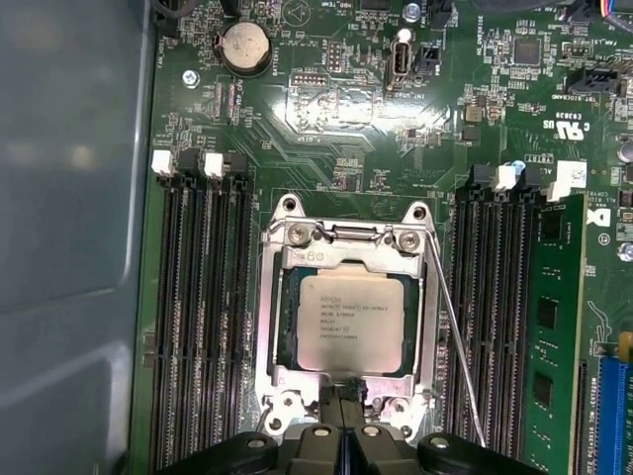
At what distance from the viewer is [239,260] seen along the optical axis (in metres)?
0.168

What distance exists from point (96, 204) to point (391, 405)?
139mm

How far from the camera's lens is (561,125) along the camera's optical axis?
0.171 m

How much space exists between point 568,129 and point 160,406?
215 millimetres

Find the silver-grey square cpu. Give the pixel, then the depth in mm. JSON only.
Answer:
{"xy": [351, 321], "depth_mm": 162}

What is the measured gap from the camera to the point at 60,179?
11.7cm

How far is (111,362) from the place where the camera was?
15.7 centimetres

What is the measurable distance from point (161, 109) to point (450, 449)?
0.547 ft

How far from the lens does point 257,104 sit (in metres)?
0.171

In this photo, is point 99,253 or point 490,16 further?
point 490,16

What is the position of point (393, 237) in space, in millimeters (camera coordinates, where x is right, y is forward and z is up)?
(33, 165, 2)

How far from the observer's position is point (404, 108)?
0.561 ft

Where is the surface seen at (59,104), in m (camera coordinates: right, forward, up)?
(-0.075, 0.114, 0.041)

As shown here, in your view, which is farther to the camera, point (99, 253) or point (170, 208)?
point (170, 208)

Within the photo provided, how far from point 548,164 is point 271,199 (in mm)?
123

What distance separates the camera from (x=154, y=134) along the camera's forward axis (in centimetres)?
17.0

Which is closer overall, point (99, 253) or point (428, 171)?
point (99, 253)

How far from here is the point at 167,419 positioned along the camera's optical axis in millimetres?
167
